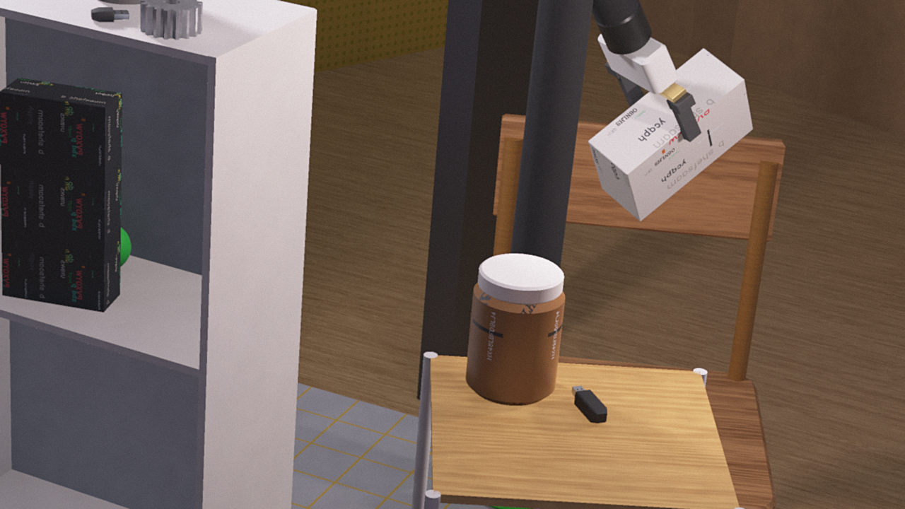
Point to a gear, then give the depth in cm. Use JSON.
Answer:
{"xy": [171, 18], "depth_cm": 152.0}

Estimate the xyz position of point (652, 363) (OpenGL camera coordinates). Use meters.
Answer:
(0.418, -0.228, -4.121)

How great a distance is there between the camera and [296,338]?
1739mm

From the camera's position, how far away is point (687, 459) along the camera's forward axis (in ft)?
4.879

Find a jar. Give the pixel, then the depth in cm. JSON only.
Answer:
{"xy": [515, 329], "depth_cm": 151.0}

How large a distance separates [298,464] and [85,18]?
626 mm

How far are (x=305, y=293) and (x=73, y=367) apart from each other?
2431mm

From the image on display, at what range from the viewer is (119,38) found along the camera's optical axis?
60.02 inches

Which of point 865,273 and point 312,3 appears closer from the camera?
point 865,273

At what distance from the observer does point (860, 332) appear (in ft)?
14.239

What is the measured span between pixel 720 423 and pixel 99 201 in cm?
148.5

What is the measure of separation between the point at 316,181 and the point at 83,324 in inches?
128.06

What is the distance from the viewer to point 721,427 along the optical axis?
9.557 ft

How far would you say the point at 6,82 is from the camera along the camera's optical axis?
178.9cm

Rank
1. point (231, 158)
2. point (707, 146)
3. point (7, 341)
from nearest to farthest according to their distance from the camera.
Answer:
point (231, 158)
point (7, 341)
point (707, 146)

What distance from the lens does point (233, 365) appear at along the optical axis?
1.640 m

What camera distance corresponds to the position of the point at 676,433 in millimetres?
1523

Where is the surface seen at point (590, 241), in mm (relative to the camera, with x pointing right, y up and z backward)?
(328, 31, -4690)

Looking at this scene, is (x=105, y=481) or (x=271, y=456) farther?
(x=105, y=481)
